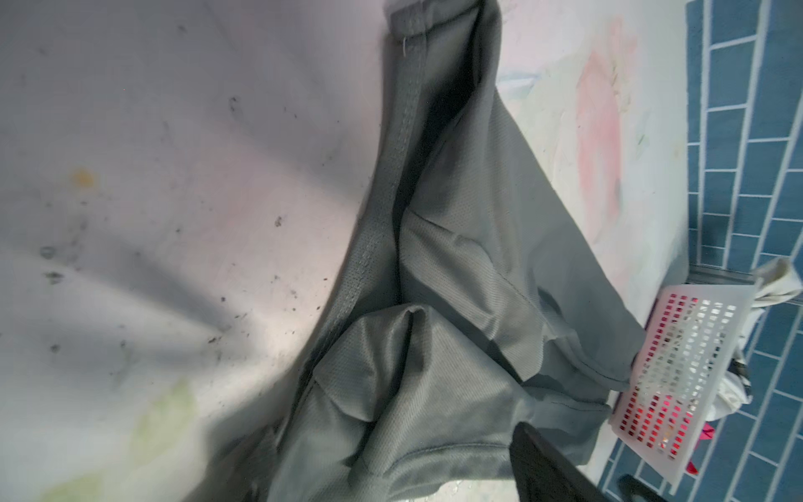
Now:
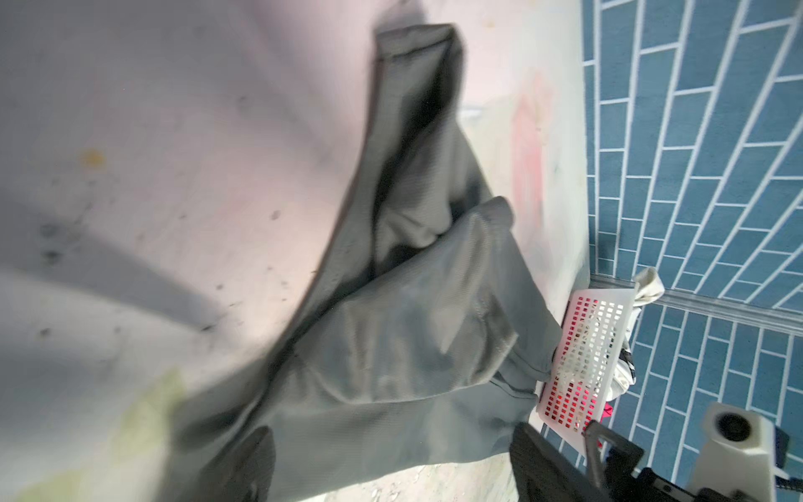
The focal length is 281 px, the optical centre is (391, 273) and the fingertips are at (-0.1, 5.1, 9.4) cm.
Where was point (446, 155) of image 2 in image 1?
[480, 148]
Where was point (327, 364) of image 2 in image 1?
[347, 387]
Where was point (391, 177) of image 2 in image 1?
[415, 179]
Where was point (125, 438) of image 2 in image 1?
[139, 442]
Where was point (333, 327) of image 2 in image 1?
[350, 347]
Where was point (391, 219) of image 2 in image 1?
[416, 226]
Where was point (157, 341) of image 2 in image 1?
[164, 354]
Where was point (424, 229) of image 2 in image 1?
[456, 235]
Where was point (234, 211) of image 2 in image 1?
[233, 222]
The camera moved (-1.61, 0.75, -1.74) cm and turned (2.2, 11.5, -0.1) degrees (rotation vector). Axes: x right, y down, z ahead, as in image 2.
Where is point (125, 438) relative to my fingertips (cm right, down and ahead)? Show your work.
In image 1: (139, 442)
Lens distortion: small
With the camera's turn undone = (139, 442) rotated by (-2.2, -11.5, 0.1) degrees = (2, 502)
Disparity in x = 2 − 125 = -123 px
Pixels from centre = 2 − 391 = -389 px
Depth = (focal length × move right − pixels from centre × move ahead) ÷ disparity = (281 × (-1.61) − (-389) × (-1.74)) ÷ (-123) = (-452.41 − 676.86) ÷ (-123) = -1129.27 ÷ (-123) = 9.2 cm
Right of the camera ≈ -8.7 cm
Down from the camera ≈ 5.0 cm
From the fingertips = (right, down, depth) − fingertips = (-8.7, 5.0, 9.2) − (-0.1, 5.1, 9.4) = (-8.6, -0.1, -0.2) cm
Would closing now pinch that exact spot? no
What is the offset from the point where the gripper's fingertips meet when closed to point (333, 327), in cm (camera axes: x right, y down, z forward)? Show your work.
In image 1: (350, 347)
Lens distortion: small
With the camera's turn undone = (350, 347) rotated by (-2.2, -11.5, 0.1) degrees = (289, 363)
Disparity in x = 289 − 333 = -44 px
Pixels from centre = 289 − 391 = -102 px
Depth = (focal length × move right − pixels from centre × move ahead) ÷ disparity = (281 × (-1.61) − (-102) × (-1.74)) ÷ (-44) = (-452.41 − 177.48) ÷ (-44) = -629.89 ÷ (-44) = 14.3 cm
Right of the camera ≈ -2.9 cm
Down from the camera ≈ 2.6 cm
From the fingertips = (right, down, depth) − fingertips = (-2.9, 2.6, 14.3) − (-0.1, 5.1, 9.4) = (-2.8, -2.5, 4.9) cm
Would closing now pinch that exact spot? no
